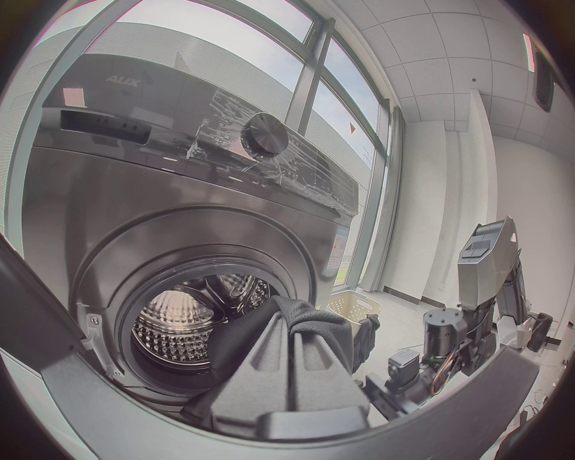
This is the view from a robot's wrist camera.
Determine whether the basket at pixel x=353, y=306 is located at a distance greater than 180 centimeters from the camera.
No

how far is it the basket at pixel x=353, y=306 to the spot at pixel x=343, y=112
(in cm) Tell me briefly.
Looks like 170.8 centimeters.

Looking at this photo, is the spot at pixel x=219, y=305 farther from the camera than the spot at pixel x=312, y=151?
Yes

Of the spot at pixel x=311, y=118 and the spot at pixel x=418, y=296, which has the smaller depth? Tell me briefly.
The spot at pixel x=311, y=118 is the nearer one.

